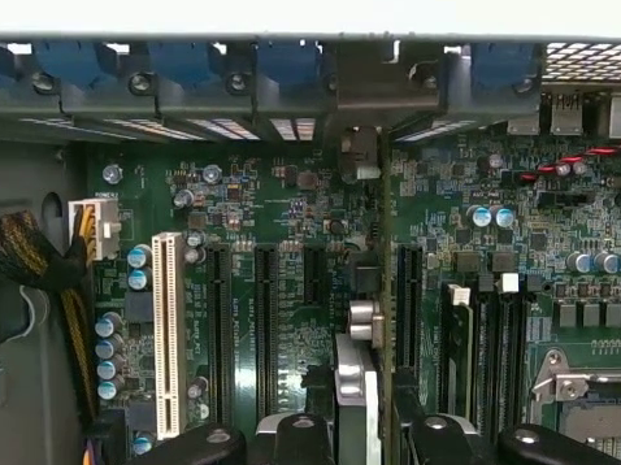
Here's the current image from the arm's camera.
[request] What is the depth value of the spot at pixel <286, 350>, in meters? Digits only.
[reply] 0.227
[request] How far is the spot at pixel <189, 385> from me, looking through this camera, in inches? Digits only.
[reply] 8.9
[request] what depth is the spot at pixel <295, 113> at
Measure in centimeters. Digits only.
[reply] 11.4
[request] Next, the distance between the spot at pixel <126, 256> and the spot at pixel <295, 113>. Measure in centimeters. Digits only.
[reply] 13.9
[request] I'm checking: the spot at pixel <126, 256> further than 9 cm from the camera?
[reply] Yes.
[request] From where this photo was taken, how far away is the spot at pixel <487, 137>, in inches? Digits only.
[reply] 8.6
